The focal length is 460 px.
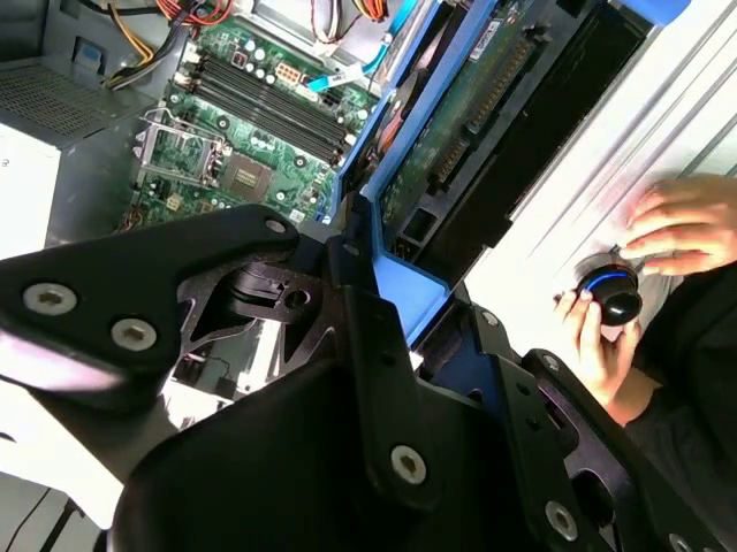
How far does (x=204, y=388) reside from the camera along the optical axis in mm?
356

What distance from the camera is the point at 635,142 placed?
42.6cm

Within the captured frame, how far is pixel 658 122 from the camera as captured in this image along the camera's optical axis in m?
0.417

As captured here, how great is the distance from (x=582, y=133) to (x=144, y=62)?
38.3cm

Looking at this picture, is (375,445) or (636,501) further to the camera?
(636,501)

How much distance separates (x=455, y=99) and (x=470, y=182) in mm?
27

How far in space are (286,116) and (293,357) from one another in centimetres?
32.4

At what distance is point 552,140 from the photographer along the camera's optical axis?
0.387 ft

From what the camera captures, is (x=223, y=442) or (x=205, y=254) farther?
(x=205, y=254)

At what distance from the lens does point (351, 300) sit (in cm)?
9.4

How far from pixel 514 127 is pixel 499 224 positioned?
0.027 meters

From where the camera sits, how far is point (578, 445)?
0.342ft

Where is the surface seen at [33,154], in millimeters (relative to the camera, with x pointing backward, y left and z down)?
(-272, 201, -72)

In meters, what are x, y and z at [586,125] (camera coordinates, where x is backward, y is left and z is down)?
(-0.419, -0.204, -0.137)

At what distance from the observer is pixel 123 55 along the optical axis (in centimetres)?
37.7

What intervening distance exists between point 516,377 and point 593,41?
0.269 ft

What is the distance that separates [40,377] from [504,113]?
113 millimetres

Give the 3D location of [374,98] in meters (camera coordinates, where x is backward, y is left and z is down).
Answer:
(-0.388, -0.007, -0.150)

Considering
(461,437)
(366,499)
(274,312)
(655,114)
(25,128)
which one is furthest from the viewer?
(655,114)

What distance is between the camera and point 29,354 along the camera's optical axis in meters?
0.060

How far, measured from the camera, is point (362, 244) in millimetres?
124

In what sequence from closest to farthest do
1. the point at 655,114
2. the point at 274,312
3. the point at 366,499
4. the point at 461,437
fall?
the point at 366,499
the point at 461,437
the point at 274,312
the point at 655,114
